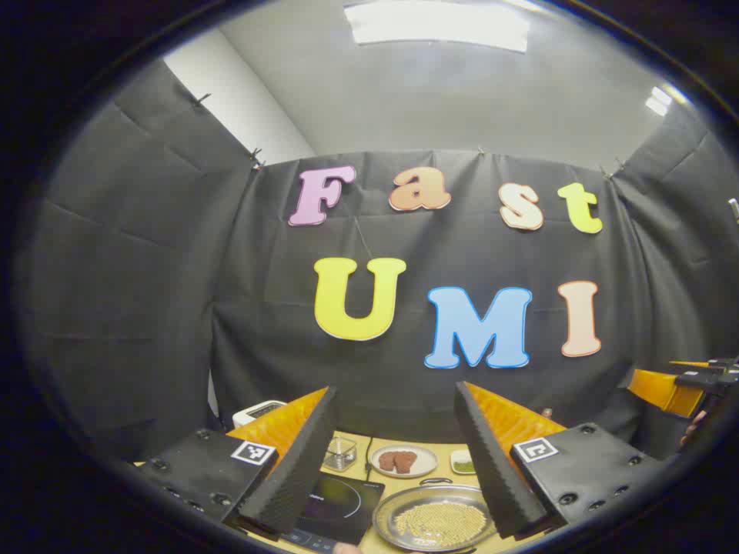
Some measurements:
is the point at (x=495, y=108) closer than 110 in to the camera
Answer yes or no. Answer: Yes
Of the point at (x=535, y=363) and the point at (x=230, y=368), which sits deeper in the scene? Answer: The point at (x=230, y=368)
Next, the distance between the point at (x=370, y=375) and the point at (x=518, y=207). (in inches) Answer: 36.8 in
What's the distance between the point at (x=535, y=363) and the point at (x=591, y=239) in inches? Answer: 25.2 in
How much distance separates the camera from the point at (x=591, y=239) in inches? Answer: 27.7 in
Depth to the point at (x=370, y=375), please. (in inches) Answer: 31.3 in
